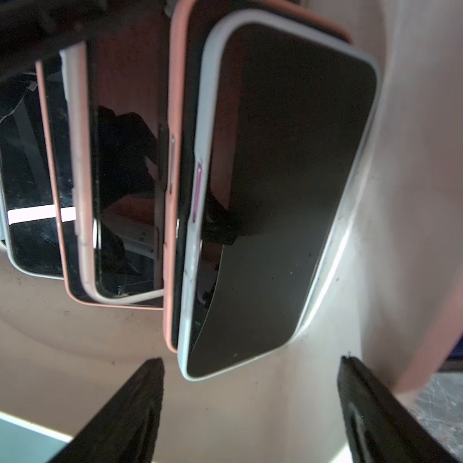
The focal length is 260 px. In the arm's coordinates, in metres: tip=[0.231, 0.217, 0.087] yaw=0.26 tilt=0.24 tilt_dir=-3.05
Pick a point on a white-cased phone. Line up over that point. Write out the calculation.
White-cased phone: at (283, 192)
Spot straight below the gripper: (272, 284)
Error right in the picture ≈ 0.004 m
Error up in the picture ≈ 0.050 m
Picture right, in the arm's axes = (cos(yaw), sin(yaw)) = (cos(0.26), sin(0.26)) = (0.966, 0.257)
Picture up, in the arm's axes = (-sin(yaw), cos(yaw)) = (-0.257, 0.966)
Move = error right × picture right + error up × picture up = 0.004 × (0.966, 0.257) + 0.050 × (-0.257, 0.966) = (-0.009, 0.049) m
Goal = tip + move = (0.231, 0.217) + (-0.009, 0.049) = (0.222, 0.266) m
Length of the move = √((-0.009)² + 0.049²) = 0.050 m
Lined up to begin with (within 0.02 m)? 0.050 ≥ 0.02, so no
